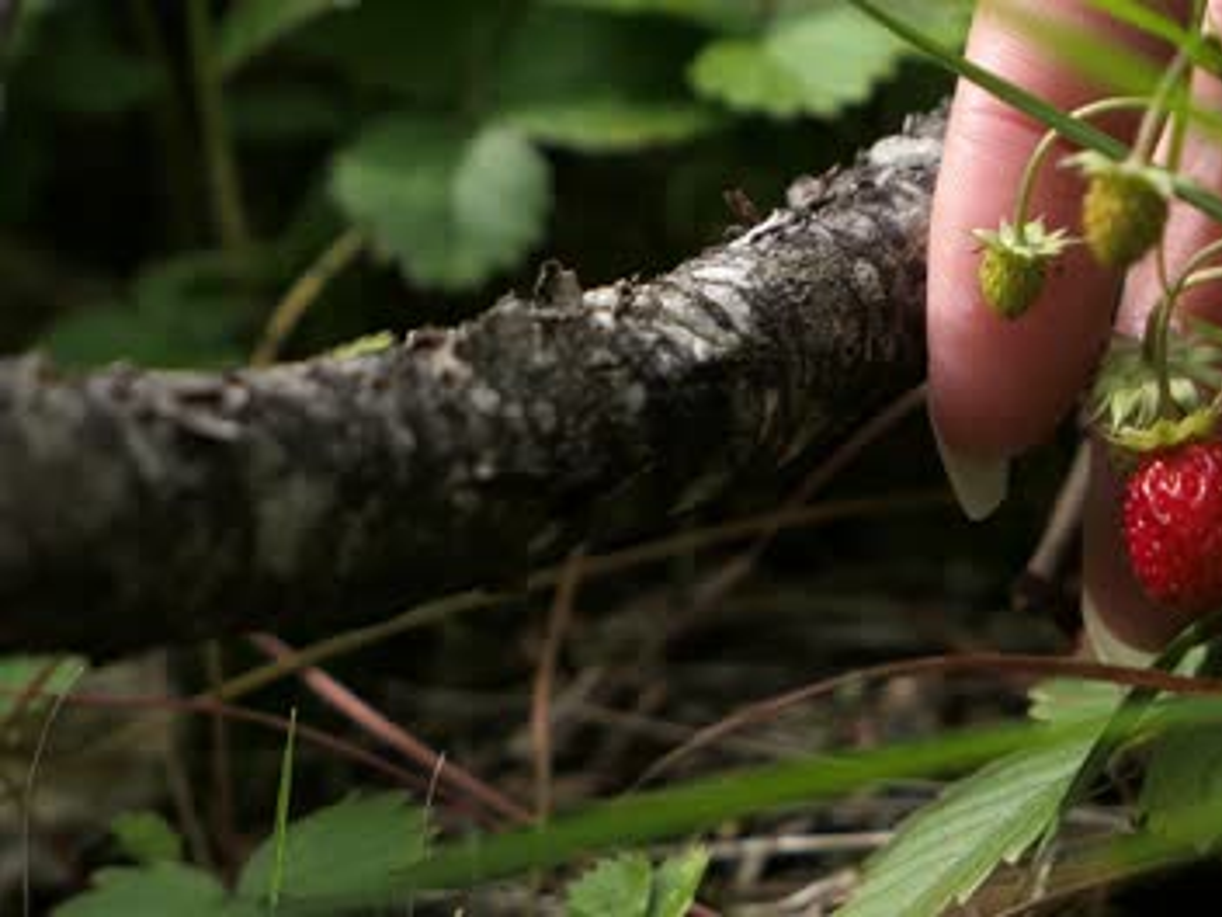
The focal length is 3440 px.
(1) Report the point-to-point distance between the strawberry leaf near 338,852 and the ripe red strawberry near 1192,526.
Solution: 0.099 meters
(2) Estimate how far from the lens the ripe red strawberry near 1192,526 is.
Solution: 0.357 meters
